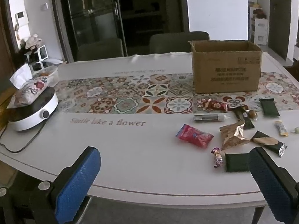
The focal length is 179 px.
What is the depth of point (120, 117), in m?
0.537
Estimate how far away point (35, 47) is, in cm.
166.9
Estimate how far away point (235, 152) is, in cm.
38.3
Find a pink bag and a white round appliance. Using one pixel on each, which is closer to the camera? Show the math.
Pink bag: pixel (194, 135), depth ≈ 41.5 cm
White round appliance: pixel (33, 110), depth ≈ 49.9 cm
Comparison: 41.5 < 49.9
Closer: pink bag
